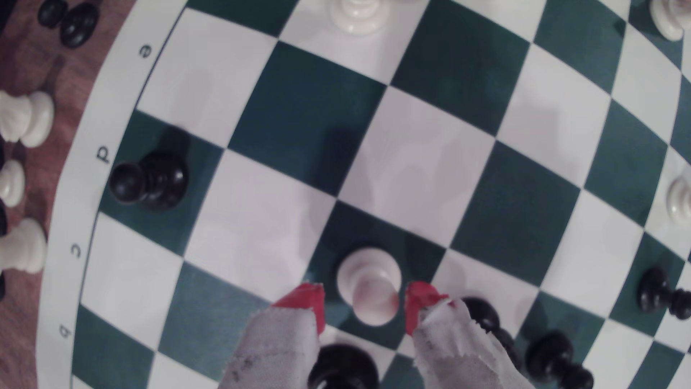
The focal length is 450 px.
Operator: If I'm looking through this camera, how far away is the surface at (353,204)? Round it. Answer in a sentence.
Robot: The z-distance from the camera to the surface at (353,204) is 13cm.
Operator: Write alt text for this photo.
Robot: A top-down view of a gripper with red tips around a white piece on a green and white chessboard.
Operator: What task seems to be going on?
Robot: Picking up or placing a chess piece
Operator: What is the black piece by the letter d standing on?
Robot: A dark green square
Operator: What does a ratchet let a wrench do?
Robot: Turn a fastener without being repositioned
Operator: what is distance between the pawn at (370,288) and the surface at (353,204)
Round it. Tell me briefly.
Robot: Straight-line distance, the pawn at (370,288) to the surface at (353,204): 3cm.
